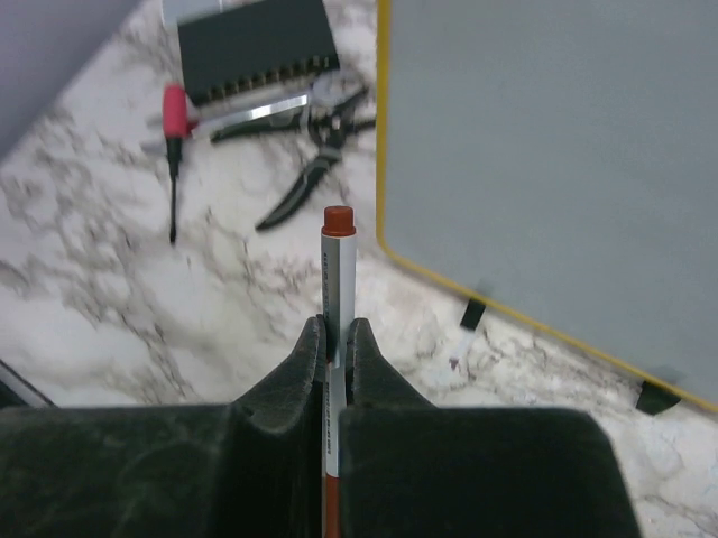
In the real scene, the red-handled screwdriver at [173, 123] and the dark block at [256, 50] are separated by 112mm, point to point.
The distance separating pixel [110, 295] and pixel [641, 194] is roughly 422mm.
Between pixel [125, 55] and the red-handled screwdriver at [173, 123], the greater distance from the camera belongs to pixel [125, 55].
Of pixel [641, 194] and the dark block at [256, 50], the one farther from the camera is the dark block at [256, 50].
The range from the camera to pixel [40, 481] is 31mm.
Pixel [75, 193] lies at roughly 448mm from the camera.
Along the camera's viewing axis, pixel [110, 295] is 407mm out.
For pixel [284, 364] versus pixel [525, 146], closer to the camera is pixel [284, 364].
